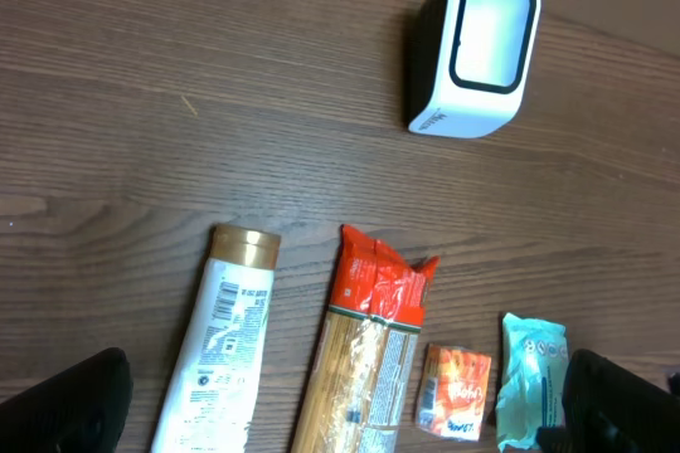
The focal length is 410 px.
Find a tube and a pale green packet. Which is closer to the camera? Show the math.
Tube: at (209, 402), depth ≈ 28.5 cm
Pale green packet: at (534, 340), depth ≈ 40.8 cm
Depths: 28.5 < 40.8
Closer to the camera: tube
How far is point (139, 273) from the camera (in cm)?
30.2
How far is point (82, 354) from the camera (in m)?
0.29
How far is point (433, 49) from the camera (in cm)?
33.4
